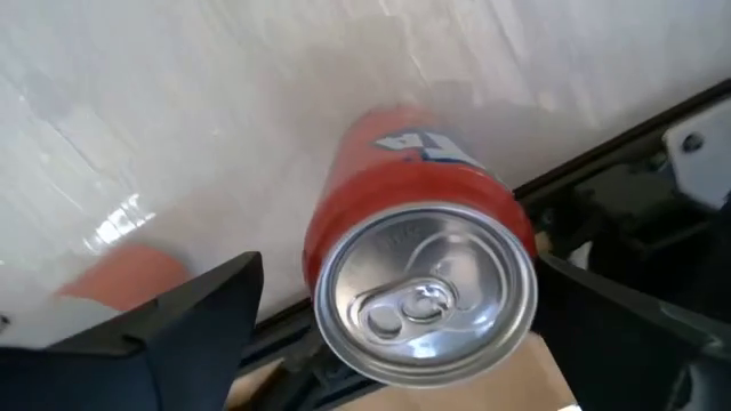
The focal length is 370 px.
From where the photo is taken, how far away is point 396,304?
91mm

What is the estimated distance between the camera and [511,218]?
3.49 inches

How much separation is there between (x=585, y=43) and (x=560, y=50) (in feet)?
0.039

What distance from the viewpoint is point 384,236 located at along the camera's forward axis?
0.286 feet

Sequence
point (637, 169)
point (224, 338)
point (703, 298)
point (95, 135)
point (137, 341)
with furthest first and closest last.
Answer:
1. point (95, 135)
2. point (637, 169)
3. point (703, 298)
4. point (224, 338)
5. point (137, 341)

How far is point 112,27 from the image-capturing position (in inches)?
7.78

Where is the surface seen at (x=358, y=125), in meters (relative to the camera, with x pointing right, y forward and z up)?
(-0.003, 0.196, 0.041)

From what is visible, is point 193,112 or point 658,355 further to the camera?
point 193,112

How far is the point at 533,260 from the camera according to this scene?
90 millimetres

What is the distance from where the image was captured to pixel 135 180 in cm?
23.2

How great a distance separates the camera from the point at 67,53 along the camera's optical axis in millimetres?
205

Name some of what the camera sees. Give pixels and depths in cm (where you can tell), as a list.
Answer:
- red soda can (422,274): 9.0 cm
- black frame rail (640,150)

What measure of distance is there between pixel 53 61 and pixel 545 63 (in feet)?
0.881

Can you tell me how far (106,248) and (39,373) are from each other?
0.259m

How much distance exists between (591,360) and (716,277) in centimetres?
8.7

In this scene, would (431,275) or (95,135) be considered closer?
(431,275)

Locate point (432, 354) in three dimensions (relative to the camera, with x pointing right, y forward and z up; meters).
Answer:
(0.018, 0.096, -0.039)

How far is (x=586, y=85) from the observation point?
18.9 cm
